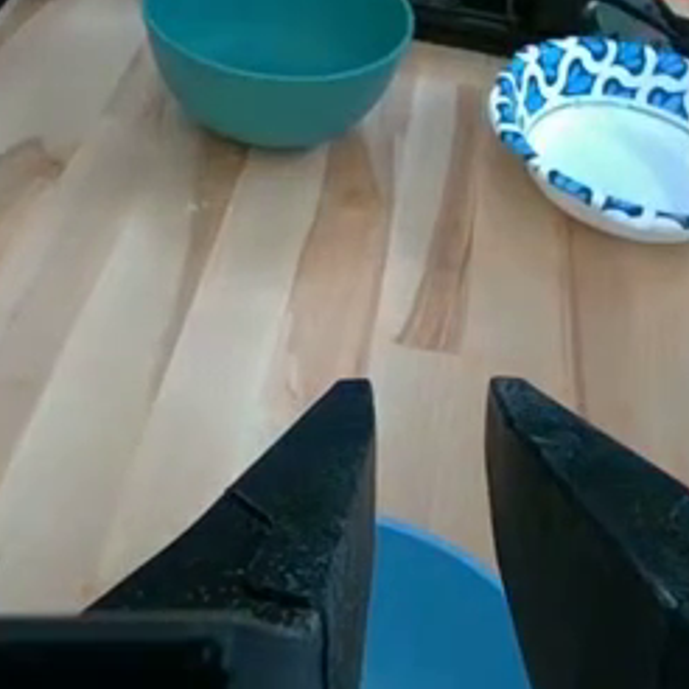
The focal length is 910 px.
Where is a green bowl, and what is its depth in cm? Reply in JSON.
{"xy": [275, 23], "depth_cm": 57.7}
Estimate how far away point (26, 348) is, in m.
0.401
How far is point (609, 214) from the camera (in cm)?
46.8
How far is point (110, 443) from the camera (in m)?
0.371
